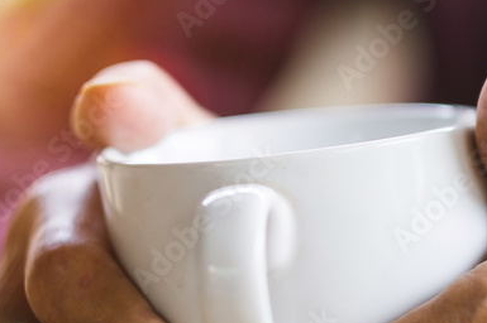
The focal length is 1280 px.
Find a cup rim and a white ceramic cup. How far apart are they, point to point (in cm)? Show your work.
Cup rim: pixel (369, 110), depth ≈ 36.4 cm
White ceramic cup: pixel (296, 236), depth ≈ 28.7 cm
Difference in the image plane ≈ 4.0 cm
Depth difference = 36.4 - 28.7 = 7.7 cm
Straight-line distance = √(difference in the image plane² + depth difference²) = √(4.0² + 7.7²) = 8.7 cm
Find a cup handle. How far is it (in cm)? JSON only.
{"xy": [247, 300], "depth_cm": 27.8}
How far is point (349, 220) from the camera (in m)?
0.29
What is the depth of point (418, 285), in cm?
30.2
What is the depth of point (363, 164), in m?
0.29
